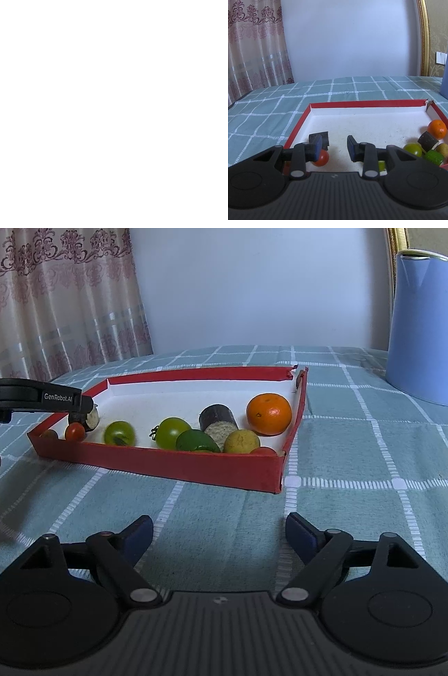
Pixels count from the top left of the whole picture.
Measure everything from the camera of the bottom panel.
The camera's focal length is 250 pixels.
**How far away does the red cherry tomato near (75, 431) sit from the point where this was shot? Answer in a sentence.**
The camera sees the red cherry tomato near (75, 431) at a depth of 0.277 m.

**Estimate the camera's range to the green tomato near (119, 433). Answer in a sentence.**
The green tomato near (119, 433) is at a depth of 0.239 m.

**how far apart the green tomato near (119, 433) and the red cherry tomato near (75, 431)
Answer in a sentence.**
The red cherry tomato near (75, 431) lies at a distance from the green tomato near (119, 433) of about 0.086 m.

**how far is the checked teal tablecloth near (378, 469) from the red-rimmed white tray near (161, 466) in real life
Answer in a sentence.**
Going straight from the red-rimmed white tray near (161, 466) to the checked teal tablecloth near (378, 469) covers 0.181 m.

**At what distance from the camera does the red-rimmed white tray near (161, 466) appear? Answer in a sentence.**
The red-rimmed white tray near (161, 466) has a depth from the camera of 0.202 m.

